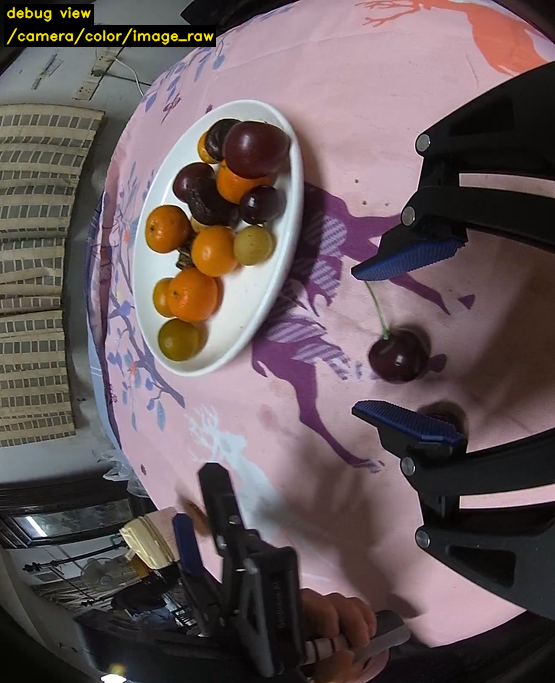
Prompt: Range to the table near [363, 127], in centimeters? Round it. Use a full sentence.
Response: From where the picture was taken, the table near [363, 127] is about 13 centimetres away.

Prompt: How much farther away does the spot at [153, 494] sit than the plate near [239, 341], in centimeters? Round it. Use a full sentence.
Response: Compared with the plate near [239, 341], the spot at [153, 494] is farther from the lens by 26 centimetres.

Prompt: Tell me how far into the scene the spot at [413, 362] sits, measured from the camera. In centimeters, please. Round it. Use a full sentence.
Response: The distance from the camera to the spot at [413, 362] comes out to 11 centimetres.

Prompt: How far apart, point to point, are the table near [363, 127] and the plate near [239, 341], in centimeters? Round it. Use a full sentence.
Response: Measured point to point, the table near [363, 127] and the plate near [239, 341] are 16 centimetres apart.

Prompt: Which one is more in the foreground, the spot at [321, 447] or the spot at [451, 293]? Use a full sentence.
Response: Between the spot at [321, 447] and the spot at [451, 293], the one that comes first in depth is the spot at [451, 293].

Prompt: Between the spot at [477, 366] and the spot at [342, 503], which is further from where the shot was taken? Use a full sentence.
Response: Between the spot at [342, 503] and the spot at [477, 366], the greater distance from the camera belongs to the spot at [342, 503].

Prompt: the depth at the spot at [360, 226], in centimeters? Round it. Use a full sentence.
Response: Measured from the camera, the spot at [360, 226] is 14 centimetres away.

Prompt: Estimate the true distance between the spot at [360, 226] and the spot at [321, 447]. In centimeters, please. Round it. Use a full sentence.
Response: Between the spot at [360, 226] and the spot at [321, 447], the distance is 15 centimetres.

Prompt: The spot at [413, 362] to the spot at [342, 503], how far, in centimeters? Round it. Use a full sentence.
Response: The real-world distance between the spot at [413, 362] and the spot at [342, 503] is approximately 12 centimetres.

